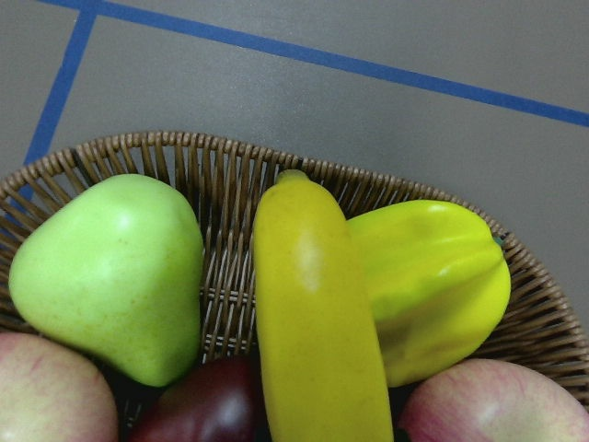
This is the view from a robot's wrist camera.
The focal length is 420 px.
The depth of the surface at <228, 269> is 0.219 metres.
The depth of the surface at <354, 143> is 0.255 metres.
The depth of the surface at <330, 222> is 0.132 metres.
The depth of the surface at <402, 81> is 0.268 metres.
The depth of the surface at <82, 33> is 0.249 metres.
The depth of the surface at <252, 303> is 0.215 metres.
